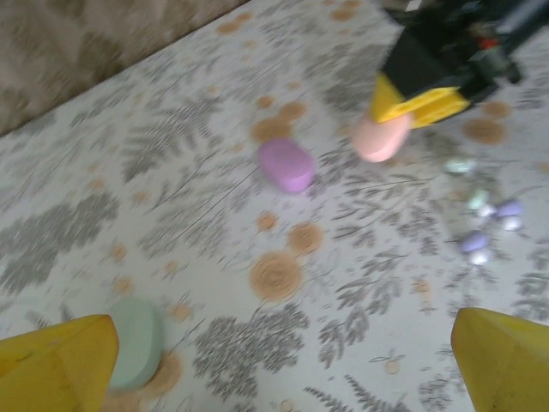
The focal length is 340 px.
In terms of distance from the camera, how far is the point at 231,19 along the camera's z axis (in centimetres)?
55.1

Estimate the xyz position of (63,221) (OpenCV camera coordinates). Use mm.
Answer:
(-211, 14, 325)

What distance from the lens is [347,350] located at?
22.9 cm

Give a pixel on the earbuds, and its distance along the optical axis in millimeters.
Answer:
(508, 209), 270 millimeters

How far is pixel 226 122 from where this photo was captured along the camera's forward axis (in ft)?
1.280

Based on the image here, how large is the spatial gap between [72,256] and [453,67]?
344mm

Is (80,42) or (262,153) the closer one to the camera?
(262,153)

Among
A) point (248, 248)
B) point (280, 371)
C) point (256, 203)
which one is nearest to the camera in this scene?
point (280, 371)

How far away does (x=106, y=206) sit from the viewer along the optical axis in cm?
33.1

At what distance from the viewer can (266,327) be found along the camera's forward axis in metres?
0.244

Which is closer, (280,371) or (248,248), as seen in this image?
(280,371)

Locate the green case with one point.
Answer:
(135, 341)

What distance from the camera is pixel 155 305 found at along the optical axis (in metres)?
0.263

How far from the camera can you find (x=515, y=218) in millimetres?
269

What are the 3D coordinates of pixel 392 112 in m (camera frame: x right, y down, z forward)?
(0.092, -0.075, 0.267)

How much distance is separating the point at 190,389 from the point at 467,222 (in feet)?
0.819

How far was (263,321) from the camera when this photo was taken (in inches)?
9.73

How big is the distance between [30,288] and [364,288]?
0.280 metres
